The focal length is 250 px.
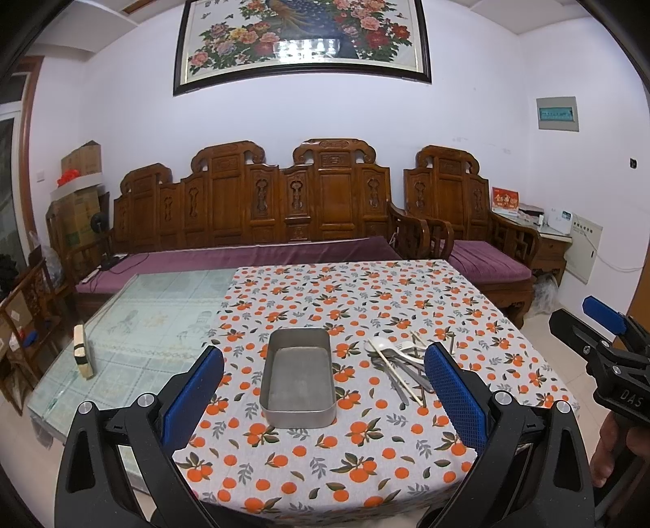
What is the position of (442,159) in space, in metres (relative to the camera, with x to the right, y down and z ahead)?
(0.811, -0.804, 1.444)

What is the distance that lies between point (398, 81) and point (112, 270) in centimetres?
229.3

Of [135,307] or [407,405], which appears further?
[135,307]

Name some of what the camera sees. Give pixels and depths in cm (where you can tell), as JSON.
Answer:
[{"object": "tablecloth", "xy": [365, 293], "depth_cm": 75.1}, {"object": "desk", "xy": [154, 308], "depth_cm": 67.7}, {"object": "metal tray", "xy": [299, 377], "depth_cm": 45.7}, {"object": "armchair", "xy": [466, 219], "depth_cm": 154.0}, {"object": "wooden bench", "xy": [252, 211], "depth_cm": 150.3}, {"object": "small block", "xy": [83, 352]}]

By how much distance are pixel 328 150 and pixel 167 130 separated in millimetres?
1185

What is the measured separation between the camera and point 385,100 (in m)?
1.317

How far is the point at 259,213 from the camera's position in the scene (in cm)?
150.7

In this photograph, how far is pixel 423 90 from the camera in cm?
127.4

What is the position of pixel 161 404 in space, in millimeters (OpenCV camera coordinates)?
(-57, 45, 65)

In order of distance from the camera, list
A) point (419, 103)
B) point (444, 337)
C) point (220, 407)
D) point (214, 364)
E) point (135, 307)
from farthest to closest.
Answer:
point (419, 103)
point (135, 307)
point (444, 337)
point (220, 407)
point (214, 364)

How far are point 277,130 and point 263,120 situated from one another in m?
0.117

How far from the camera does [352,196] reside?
4.952 feet

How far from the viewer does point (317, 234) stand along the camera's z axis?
5.062ft

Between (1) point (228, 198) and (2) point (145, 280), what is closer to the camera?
(2) point (145, 280)

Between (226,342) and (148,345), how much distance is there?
0.777ft

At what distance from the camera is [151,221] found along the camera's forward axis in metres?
1.474

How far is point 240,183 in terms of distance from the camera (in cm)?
146.3

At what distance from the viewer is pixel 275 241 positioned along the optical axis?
5.059 feet
